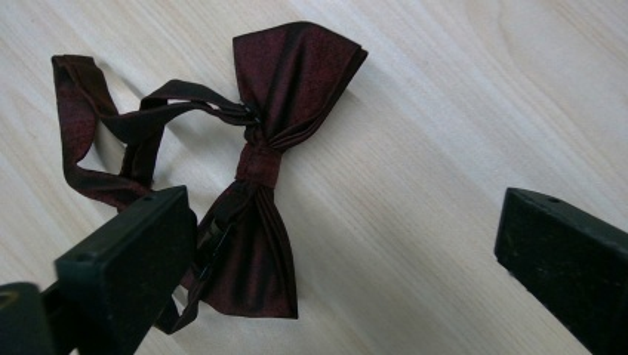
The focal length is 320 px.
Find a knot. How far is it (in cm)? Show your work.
Location: (259, 159)
Edges: (240, 160), (279, 169)
Size in pixels = √((279 - 240)² + (169 - 160)²) = 40 px
Real size ≈ 1.6 cm
Depth = focal length × real size / size in pixels = 320 × 1.6 / 40 = 12.8 cm
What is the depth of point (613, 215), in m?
0.135
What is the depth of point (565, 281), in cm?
7.1
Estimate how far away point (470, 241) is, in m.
0.140
